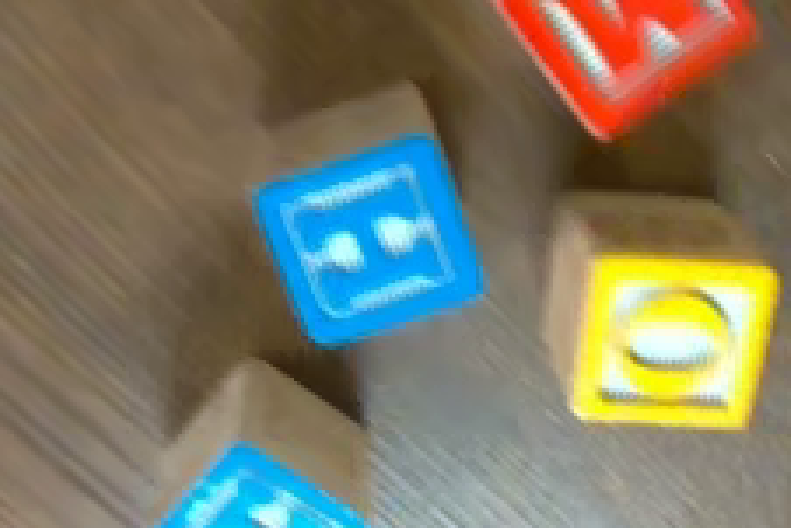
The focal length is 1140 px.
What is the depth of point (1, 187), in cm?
21.1
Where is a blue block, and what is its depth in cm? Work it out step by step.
Position in the image: (362, 218)
Endpoints: (279, 272), (459, 212)
Size in the image = √((459 − 279)² + (272 − 212)²) = 190 px
Real size ≈ 3.0 cm
Depth = focal length × real size / size in the image = 1140 × 3.0 / 190 = 18.0 cm
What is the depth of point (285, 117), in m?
0.206
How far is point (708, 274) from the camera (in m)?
0.184
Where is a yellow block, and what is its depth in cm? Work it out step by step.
Position in the image: (673, 344)
Endpoints: (582, 335), (764, 348)
Size in the image = √((764 − 582)² + (348 − 335)²) = 182 px
Real size ≈ 3.1 cm
Depth = focal length × real size / size in the image = 1140 × 3.1 / 182 = 19.4 cm
